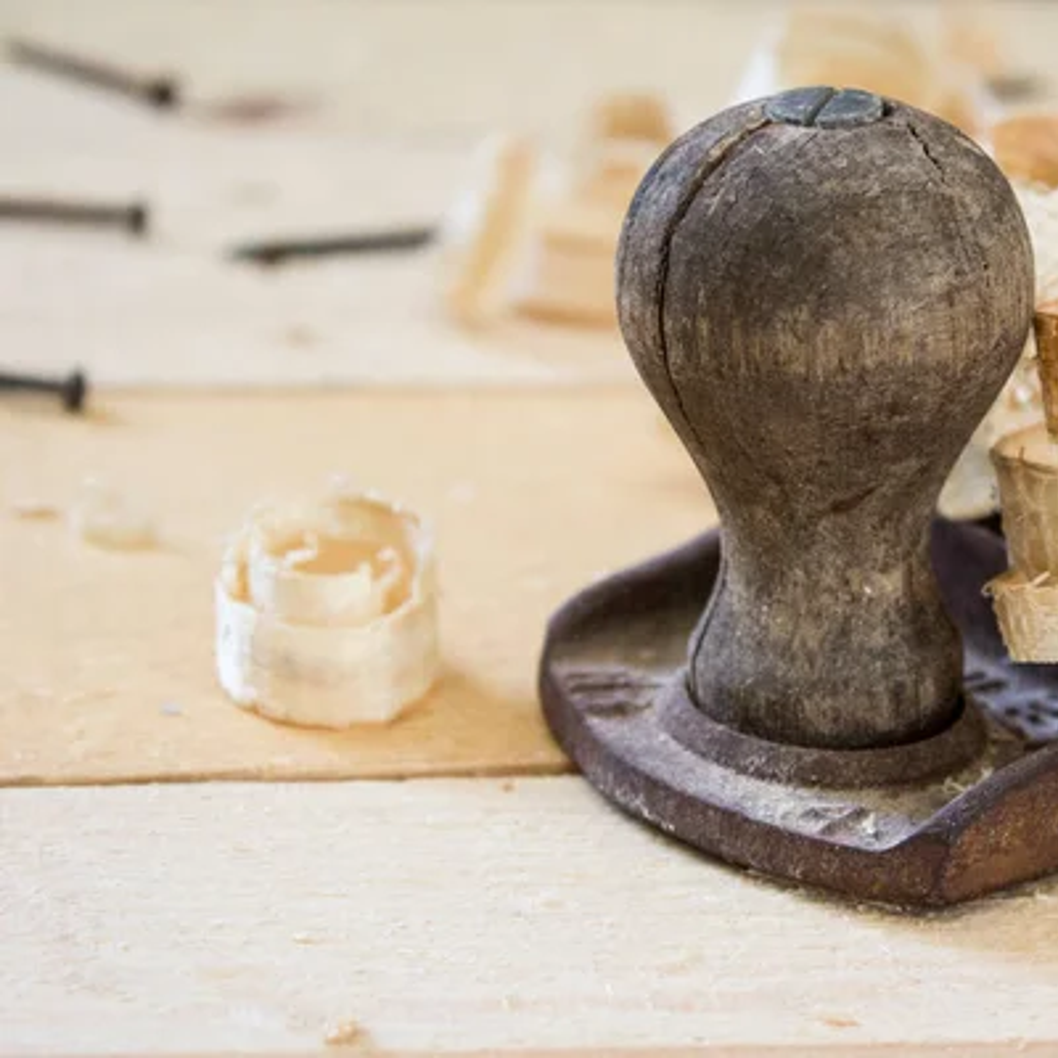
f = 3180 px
From the camera, how far is the nail at (334, 244), in centimeters? Digits only.
=> 58.4
